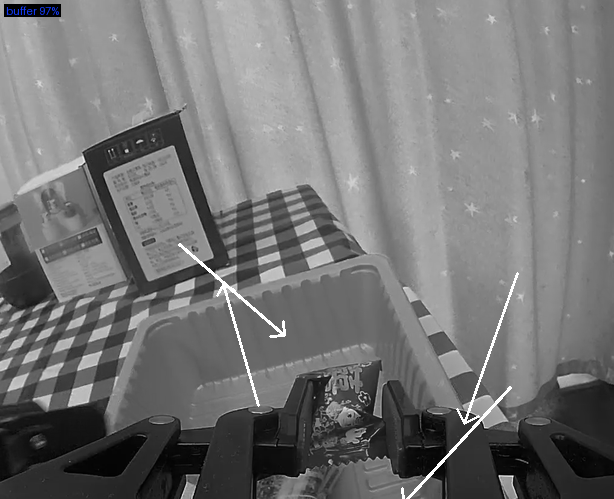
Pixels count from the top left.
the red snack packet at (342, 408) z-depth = 13 cm
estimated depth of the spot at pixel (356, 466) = 26 cm
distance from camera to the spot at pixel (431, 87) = 74 cm
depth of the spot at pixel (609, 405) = 98 cm
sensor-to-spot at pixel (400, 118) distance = 77 cm
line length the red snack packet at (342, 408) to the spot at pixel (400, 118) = 71 cm
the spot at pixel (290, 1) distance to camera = 69 cm
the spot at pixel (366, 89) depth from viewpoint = 77 cm
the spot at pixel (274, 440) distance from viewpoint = 9 cm
